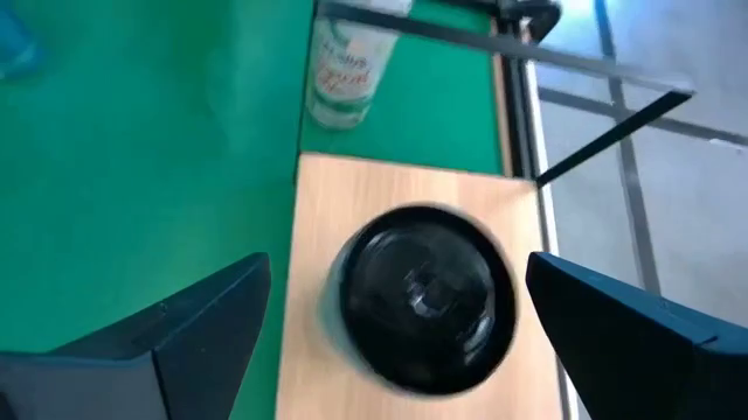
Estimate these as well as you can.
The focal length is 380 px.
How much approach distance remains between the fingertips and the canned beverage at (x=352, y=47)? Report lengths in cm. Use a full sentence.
Moving straight along its axis, the tool tip reaches the level of the canned beverage at (x=352, y=47) after 16.4 centimetres.
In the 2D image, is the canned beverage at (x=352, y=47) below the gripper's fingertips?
No.
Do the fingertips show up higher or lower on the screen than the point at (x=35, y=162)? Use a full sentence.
In the picture, the fingertips appear lower than the point at (x=35, y=162).
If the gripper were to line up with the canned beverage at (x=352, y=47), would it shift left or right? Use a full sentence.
The lateral correction needed for the canned beverage at (x=352, y=47) is to the left.
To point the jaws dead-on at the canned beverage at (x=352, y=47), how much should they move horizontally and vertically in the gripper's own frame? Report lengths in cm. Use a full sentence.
The alignment correction needed for the canned beverage at (x=352, y=47) in the end effector's frame is 2.5 centimetres to the left and 6.8 centimetres up.
